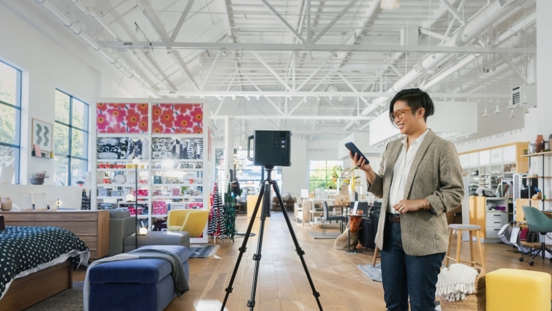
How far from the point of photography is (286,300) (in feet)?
13.9

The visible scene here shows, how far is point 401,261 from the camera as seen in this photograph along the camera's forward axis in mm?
2125

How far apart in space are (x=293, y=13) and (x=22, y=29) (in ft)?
20.3

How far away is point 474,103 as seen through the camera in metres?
10.3

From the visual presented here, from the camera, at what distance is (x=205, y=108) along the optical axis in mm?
8927

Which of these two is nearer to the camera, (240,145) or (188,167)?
(188,167)

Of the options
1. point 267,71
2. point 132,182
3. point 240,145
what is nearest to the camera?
point 132,182

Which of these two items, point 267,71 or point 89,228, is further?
point 267,71

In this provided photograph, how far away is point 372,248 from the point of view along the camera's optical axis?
25.6ft

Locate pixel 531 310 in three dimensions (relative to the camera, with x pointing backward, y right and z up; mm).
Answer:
(-3217, 2056, -1250)

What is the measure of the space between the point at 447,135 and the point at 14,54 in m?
13.6

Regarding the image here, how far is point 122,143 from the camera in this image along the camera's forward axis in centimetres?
879

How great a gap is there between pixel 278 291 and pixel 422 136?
3024 mm

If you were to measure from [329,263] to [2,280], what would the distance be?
429cm

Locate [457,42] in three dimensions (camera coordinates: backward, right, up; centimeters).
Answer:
(-884, 387, 241)

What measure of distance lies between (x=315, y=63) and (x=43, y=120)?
9281 millimetres

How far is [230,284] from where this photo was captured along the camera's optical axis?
2.74 meters

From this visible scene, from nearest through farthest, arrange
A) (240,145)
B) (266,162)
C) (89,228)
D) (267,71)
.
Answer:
(266,162)
(89,228)
(267,71)
(240,145)

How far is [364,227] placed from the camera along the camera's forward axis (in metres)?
7.83

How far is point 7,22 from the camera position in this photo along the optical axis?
24.6ft

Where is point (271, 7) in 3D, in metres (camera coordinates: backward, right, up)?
(-8.58, -0.08, 2.98)

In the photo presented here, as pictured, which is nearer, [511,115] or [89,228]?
[89,228]

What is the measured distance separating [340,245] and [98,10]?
680cm
